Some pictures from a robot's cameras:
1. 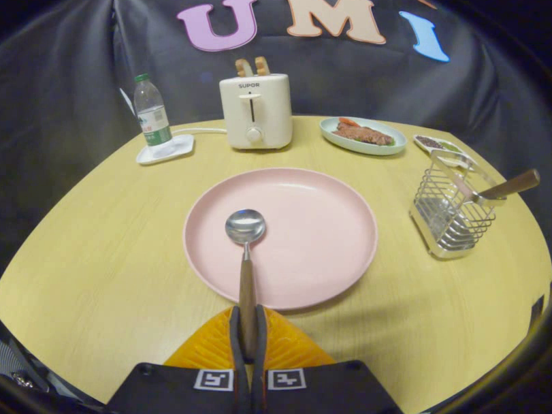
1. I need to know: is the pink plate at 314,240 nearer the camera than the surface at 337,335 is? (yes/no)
no
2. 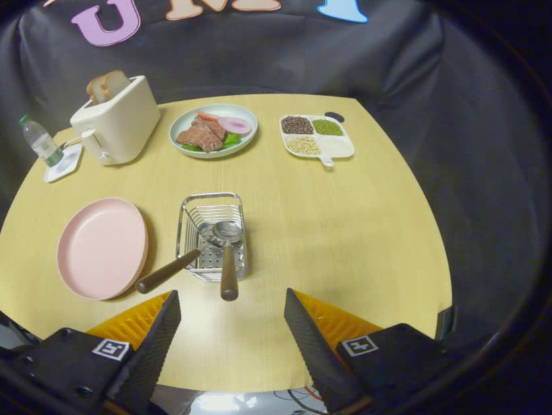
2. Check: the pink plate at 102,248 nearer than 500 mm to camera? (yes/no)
yes
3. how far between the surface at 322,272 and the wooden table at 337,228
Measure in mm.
92 mm
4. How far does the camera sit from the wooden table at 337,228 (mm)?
360 mm
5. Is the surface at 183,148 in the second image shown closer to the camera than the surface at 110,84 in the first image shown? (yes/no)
yes
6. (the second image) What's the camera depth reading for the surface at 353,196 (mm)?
400 mm
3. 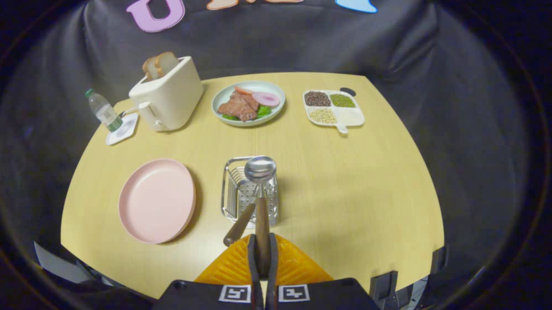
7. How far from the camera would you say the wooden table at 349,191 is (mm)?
336 mm
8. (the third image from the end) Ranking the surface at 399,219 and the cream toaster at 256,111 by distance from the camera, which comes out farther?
the cream toaster at 256,111
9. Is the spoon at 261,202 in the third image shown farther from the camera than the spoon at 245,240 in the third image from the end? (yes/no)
no
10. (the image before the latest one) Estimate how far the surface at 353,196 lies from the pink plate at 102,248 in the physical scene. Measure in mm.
474 mm
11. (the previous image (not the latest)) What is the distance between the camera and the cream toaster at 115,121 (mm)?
307 mm
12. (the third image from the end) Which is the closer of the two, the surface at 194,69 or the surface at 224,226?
the surface at 224,226
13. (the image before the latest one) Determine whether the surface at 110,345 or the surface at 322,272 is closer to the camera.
the surface at 110,345
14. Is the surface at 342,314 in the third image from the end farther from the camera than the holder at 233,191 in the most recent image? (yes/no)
no
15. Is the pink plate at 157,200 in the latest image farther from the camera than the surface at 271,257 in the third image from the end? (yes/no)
yes
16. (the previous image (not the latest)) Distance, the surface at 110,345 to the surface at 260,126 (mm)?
547 mm
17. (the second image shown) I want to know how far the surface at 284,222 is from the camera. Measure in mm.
358 mm
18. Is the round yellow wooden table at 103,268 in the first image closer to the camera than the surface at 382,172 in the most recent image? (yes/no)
yes
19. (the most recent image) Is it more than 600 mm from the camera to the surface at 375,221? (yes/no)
no
